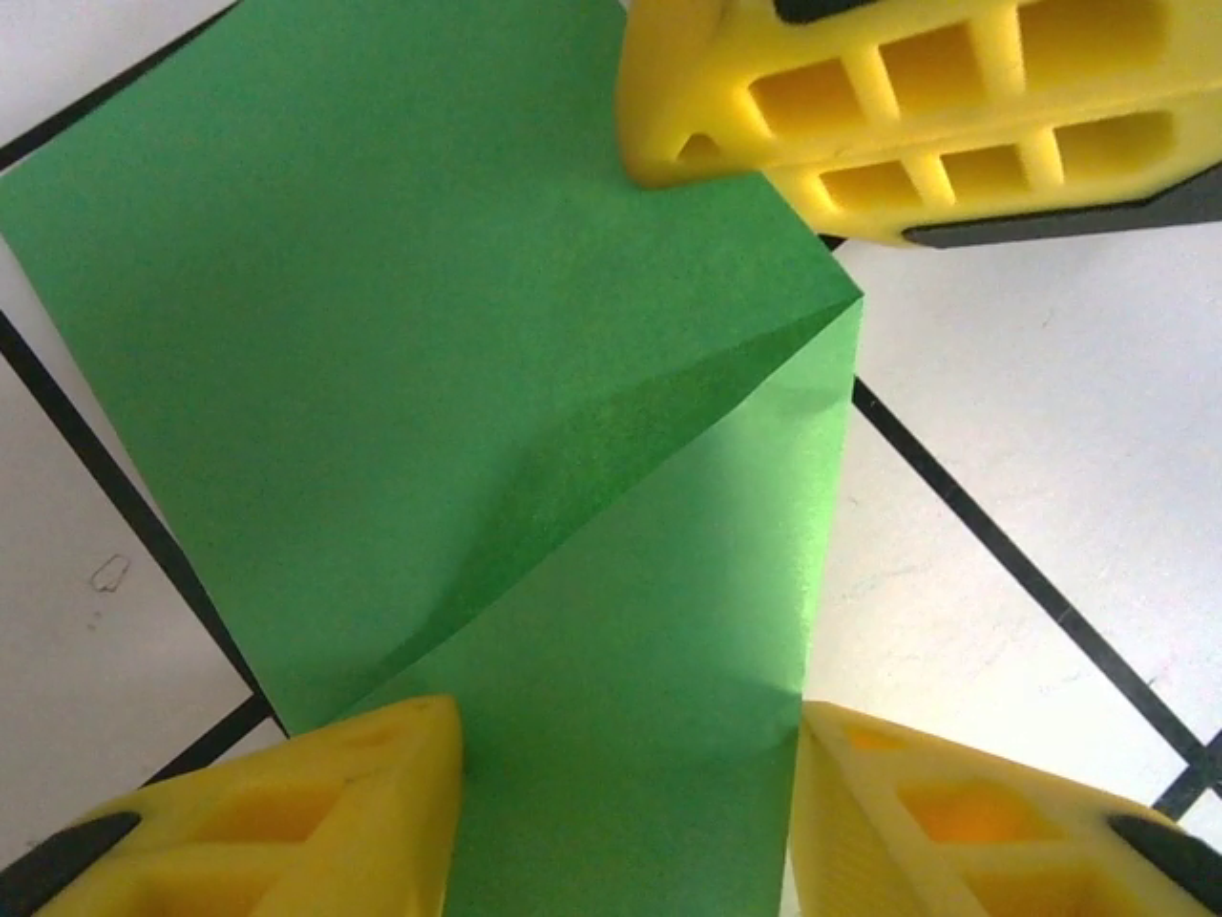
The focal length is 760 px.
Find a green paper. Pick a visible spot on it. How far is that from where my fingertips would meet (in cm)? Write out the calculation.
Where the fingertips would meet: pixel (619, 738), depth ≈ 9.4 cm
Green paper: pixel (422, 373), depth ≈ 10.6 cm
Ahead = object depth - fingertip depth = 10.6 - 9.4 = 1.2 cm
Right of the fingertips ≈ -2.7 cm
Down from the fingertips ≈ -4.7 cm
Distance = √(ahead² + right² + down²) = √(1.2² + (-2.7)² + (-4.7)²) = 5.6 cm
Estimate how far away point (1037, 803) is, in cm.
6.6
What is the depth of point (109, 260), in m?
0.122
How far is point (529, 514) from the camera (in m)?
0.097
